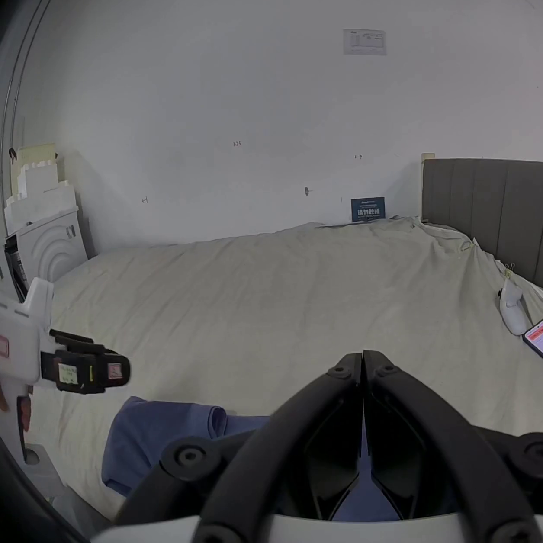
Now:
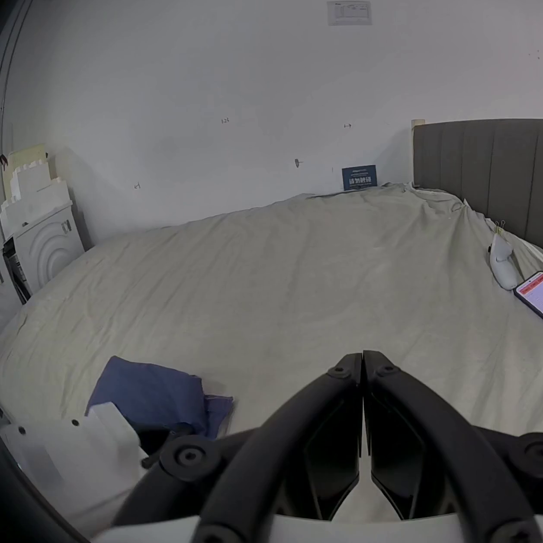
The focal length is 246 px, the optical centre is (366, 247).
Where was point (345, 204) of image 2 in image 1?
[355, 236]
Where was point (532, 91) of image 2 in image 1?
[540, 125]
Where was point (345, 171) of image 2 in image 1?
[354, 202]
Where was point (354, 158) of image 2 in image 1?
[363, 189]
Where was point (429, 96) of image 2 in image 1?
[440, 129]
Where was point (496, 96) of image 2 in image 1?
[504, 130]
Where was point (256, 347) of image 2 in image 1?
[268, 387]
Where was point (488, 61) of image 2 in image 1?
[498, 94]
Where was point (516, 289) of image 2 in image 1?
[525, 334]
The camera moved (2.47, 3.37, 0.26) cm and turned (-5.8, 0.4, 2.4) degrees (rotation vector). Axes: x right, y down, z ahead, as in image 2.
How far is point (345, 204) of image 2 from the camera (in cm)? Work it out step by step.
In image 1: (355, 236)
Lens distortion: small
Without the rotation = (355, 236) rotated by (5.8, -0.4, -2.4) degrees = (352, 211)
Parallax in x = 352 − 345 = 7 px, too small to triangulate
Estimated depth ≈ 94.2 cm
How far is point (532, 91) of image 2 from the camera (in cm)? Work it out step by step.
In image 1: (540, 125)
Lens distortion: too large to triangulate
Estimated depth ≈ 120.2 cm
